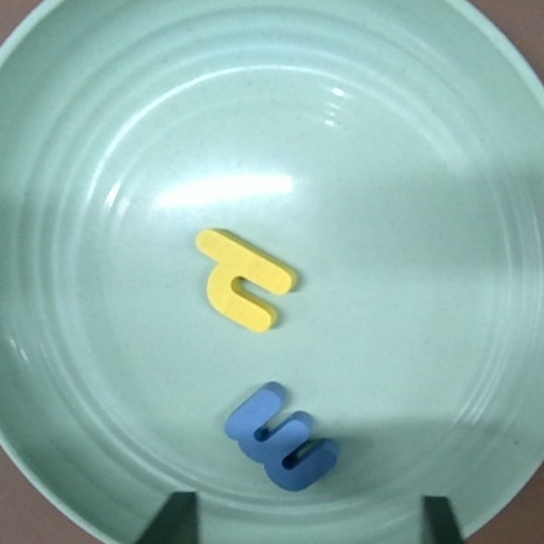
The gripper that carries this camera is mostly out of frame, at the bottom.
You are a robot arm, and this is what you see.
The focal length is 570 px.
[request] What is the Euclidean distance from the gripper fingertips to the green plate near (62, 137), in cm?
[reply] Around 14.4 cm, I'd say.
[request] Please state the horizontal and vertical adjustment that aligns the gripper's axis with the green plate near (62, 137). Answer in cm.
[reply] Shift 7.9 cm left and 11.8 cm up.
